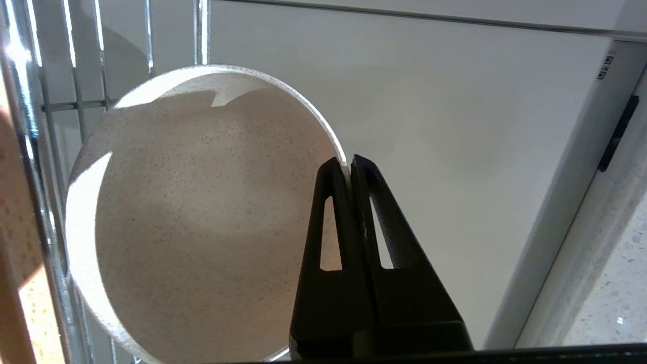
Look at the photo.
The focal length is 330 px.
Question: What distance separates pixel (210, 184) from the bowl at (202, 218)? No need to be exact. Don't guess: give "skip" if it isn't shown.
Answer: Approximately 2 cm

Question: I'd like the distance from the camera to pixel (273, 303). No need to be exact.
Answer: Approximately 16 cm

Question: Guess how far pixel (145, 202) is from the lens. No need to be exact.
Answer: Approximately 17 cm

